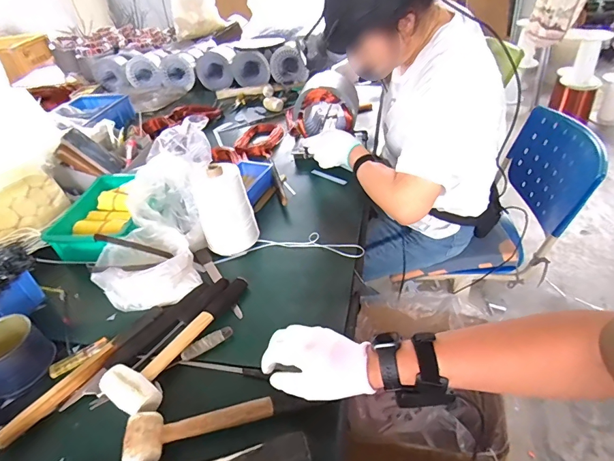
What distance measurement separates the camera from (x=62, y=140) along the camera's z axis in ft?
3.140

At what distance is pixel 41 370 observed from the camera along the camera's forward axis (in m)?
0.617

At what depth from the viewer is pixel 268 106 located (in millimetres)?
1400

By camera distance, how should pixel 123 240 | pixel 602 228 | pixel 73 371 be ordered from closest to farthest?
pixel 73 371
pixel 123 240
pixel 602 228

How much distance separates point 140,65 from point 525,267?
5.541 feet

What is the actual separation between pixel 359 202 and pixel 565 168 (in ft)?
2.168

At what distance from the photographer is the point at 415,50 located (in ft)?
2.747

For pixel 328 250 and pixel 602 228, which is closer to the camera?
pixel 328 250

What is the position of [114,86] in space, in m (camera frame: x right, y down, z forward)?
(-0.871, -0.651, 1.795)

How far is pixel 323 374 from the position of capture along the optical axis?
46.9 centimetres

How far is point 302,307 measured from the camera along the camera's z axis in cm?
64.8

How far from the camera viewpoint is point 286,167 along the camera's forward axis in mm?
1124

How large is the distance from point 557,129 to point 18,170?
144.9cm

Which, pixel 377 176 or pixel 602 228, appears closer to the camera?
pixel 377 176

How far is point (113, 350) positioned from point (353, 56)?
0.750m

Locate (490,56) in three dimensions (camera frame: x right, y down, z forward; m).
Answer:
(0.393, -0.373, 0.823)

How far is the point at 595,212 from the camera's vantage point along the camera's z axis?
208.5 centimetres

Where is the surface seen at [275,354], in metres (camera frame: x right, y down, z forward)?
(-0.040, 0.159, 0.500)

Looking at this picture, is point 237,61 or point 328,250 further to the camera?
point 237,61

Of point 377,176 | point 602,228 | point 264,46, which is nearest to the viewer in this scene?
point 377,176

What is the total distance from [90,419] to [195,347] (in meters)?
0.159

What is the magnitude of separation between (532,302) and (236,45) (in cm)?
163.6

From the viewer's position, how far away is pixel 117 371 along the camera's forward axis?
0.548m
